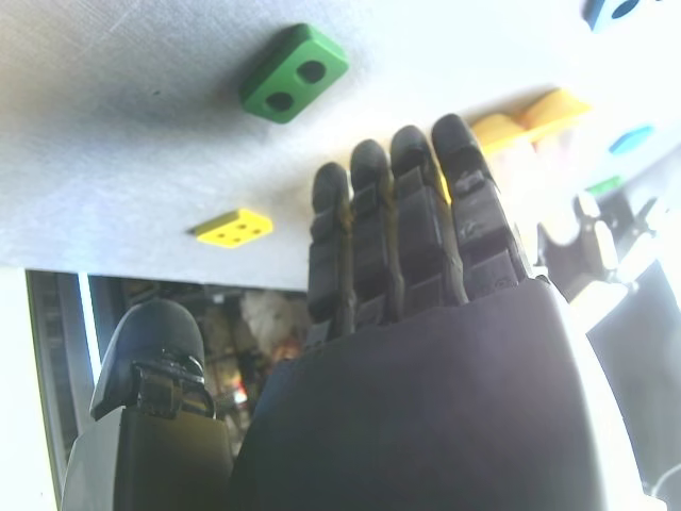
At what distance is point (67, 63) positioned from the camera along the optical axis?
4.09 inches

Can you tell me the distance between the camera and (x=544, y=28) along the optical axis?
156 millimetres

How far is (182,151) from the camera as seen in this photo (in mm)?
158

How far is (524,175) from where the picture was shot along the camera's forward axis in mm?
206

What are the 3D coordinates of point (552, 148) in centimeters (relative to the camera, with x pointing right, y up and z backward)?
(11.1, 7.2, -20.5)

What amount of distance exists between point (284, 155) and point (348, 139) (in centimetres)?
3.6

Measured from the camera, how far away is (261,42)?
0.391 feet

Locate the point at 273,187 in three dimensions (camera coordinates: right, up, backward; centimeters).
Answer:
(-5.5, 5.1, -21.4)

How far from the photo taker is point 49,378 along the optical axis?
13.18 inches

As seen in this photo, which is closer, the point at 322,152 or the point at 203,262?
the point at 322,152

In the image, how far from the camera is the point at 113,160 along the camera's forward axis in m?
0.150

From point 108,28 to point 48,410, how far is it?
15.04 inches

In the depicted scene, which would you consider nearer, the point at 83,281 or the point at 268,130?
the point at 268,130

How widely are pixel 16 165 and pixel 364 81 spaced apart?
0.145 meters

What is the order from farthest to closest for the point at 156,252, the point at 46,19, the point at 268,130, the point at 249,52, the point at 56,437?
the point at 56,437 → the point at 156,252 → the point at 268,130 → the point at 249,52 → the point at 46,19

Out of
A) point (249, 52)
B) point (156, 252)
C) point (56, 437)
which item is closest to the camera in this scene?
point (249, 52)

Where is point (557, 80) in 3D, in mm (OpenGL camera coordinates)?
(111, 110, -199)

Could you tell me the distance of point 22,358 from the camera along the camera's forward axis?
1.062 feet

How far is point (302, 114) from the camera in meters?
0.161

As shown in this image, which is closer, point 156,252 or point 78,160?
point 78,160

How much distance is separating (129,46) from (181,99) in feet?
0.086

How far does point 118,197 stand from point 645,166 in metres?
0.568

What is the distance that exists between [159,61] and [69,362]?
1.203ft
